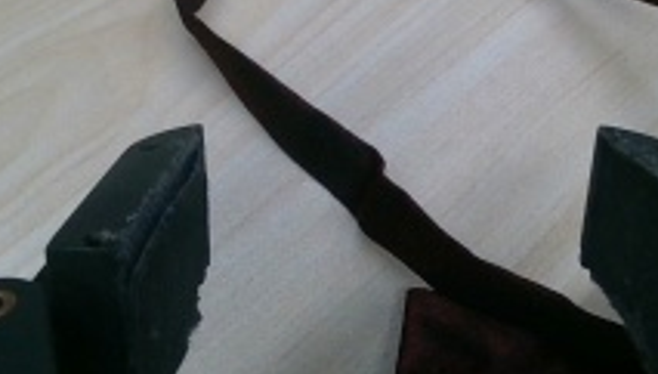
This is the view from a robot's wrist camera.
please estimate depth for point (186, 20)
[meters]
Answer:
0.165m.
How far back from the lens is point (511, 304) (meters)?
Answer:
0.133m.
How far from the camera would you say point (94, 13) is (meters)?
Answer:
0.176m.
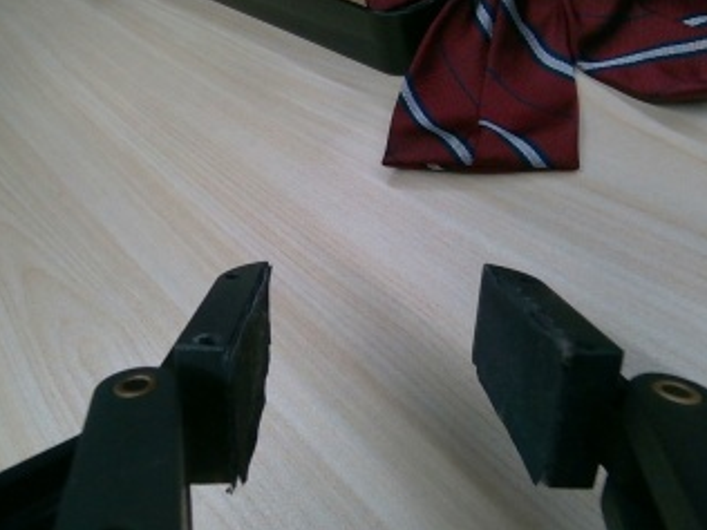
please estimate depth for point (215, 504)
[meters]
Answer:
0.144m.
How far back from the lens is point (347, 48) (meters)?
Answer:
0.204m.
How far from the camera would you say point (66, 329) is (meters)?
Answer:
0.184m.
